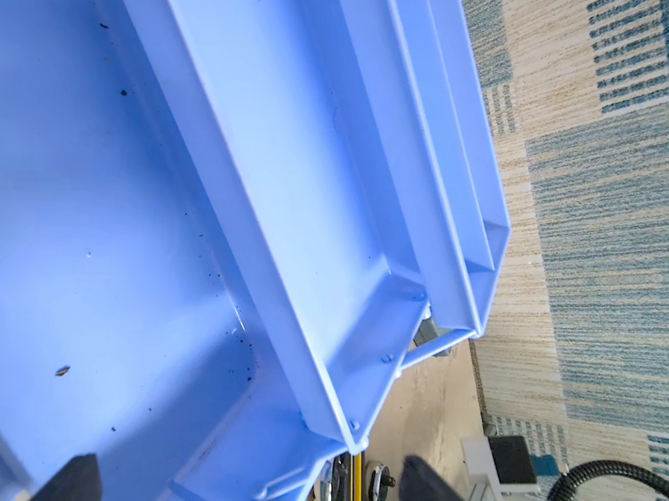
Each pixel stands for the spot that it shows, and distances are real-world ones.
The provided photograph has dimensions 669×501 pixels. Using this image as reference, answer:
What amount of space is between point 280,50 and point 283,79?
1.4cm

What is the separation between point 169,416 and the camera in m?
0.19

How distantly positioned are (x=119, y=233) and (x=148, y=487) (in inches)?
4.91

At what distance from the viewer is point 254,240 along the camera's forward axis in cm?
13.3

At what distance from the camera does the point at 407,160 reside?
0.613ft

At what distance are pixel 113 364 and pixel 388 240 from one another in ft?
0.58

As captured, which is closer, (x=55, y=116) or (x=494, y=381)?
(x=55, y=116)

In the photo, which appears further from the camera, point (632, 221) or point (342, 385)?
point (632, 221)

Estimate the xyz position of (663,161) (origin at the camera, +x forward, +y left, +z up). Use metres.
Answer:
(0.567, -0.384, 0.099)

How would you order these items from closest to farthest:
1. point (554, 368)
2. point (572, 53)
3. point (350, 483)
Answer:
1. point (350, 483)
2. point (572, 53)
3. point (554, 368)

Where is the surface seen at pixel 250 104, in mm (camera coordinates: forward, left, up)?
(167, 39, 62)

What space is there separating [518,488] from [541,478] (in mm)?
23

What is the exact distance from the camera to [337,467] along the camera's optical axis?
303mm

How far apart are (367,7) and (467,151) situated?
0.490 ft

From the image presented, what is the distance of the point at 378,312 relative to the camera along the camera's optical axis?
24.0cm

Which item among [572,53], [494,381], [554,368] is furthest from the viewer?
[494,381]

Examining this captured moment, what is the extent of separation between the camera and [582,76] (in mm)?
586

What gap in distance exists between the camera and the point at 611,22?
56.3 cm

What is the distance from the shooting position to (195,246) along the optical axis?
21.6 cm

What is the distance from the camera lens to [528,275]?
0.66 m

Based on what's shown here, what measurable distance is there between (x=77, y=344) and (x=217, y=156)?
0.11 metres

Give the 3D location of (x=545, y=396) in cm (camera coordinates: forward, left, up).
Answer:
(68.5, -32.0, -21.8)

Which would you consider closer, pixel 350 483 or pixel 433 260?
pixel 433 260
